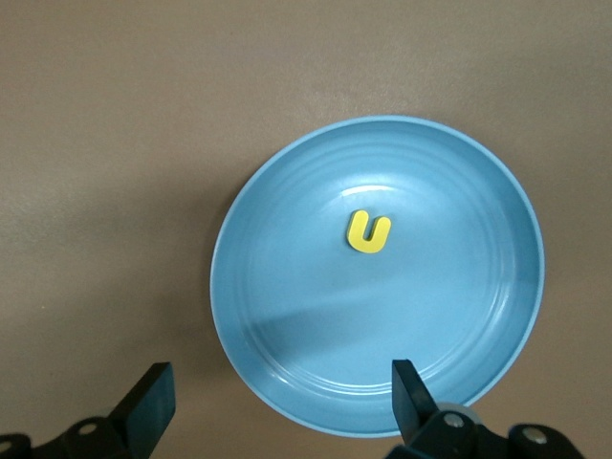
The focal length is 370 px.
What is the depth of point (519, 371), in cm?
25.9
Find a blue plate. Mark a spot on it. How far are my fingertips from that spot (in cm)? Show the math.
Where the fingertips would meet: at (283, 365), depth ≈ 16.4 cm
Blue plate: at (288, 383), depth ≈ 23.7 cm
Forward = object depth − fingertip depth = 23.7 − 16.4 = 7.3 cm
Right of the fingertips ≈ -0.2 cm
Down from the fingertips ≈ 3.8 cm
Total distance = √(forward² + right² + down²) = √(7.3² + (-0.2)² + 3.8²) = 8.2 cm
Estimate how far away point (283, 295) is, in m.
0.233
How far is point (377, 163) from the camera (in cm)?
21.7
